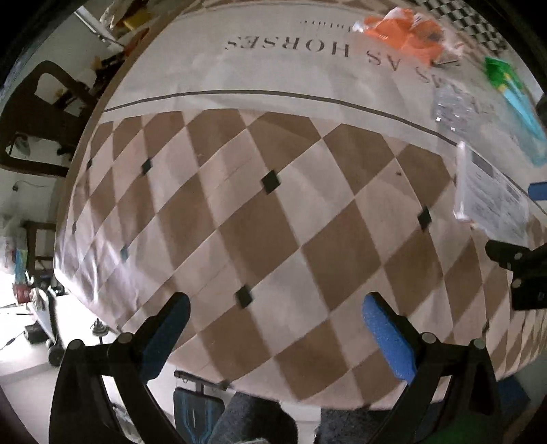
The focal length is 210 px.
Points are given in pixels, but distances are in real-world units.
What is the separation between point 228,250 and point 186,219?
0.061 meters

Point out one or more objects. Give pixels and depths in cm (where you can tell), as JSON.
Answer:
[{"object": "leaflet", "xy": [492, 202]}, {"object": "orange wrapper", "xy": [407, 34]}, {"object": "dark wooden chair", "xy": [41, 113]}, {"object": "table", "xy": [239, 211], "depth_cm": 20.4}]

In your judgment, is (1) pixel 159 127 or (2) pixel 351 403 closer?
(2) pixel 351 403

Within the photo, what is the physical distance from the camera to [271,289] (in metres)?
0.191

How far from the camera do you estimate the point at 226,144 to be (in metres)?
0.213

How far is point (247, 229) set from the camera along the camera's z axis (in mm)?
201

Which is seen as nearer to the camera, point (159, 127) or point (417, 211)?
point (417, 211)

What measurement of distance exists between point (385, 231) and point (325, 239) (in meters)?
0.059

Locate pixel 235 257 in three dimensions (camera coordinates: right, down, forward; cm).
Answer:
(-3.6, 2.1, 20.1)

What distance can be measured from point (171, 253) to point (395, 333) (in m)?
0.218

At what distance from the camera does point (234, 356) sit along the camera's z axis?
0.619ft

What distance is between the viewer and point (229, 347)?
0.626 ft

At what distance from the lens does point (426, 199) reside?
16.9 cm

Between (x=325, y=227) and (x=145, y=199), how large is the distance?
21.5 centimetres

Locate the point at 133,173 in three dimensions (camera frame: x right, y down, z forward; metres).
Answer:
(-0.190, -0.085, 0.233)

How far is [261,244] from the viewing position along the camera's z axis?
0.197 meters

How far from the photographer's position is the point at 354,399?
159mm
